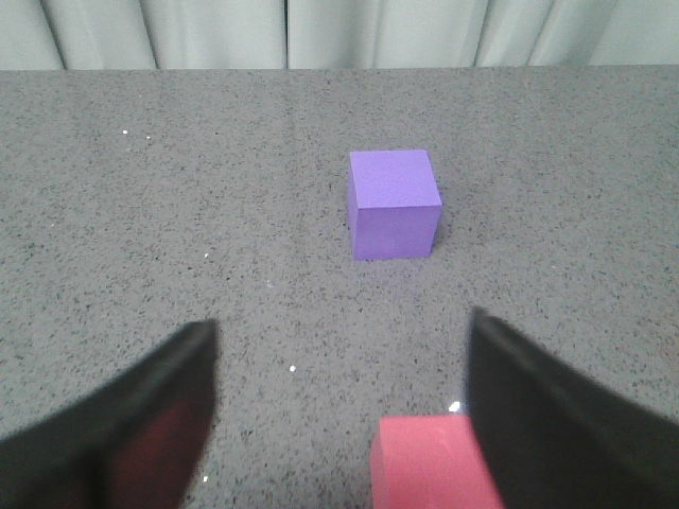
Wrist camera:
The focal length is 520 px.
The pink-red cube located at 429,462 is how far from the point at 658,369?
About 8.0 inches

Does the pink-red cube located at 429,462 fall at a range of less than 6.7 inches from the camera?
No

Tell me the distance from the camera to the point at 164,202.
About 17.3 inches

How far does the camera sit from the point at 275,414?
About 12.9 inches

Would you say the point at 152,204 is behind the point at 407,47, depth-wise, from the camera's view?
No

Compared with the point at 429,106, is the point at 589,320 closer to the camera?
Yes

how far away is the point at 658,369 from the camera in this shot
About 14.1 inches

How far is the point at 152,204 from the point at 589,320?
About 13.9 inches

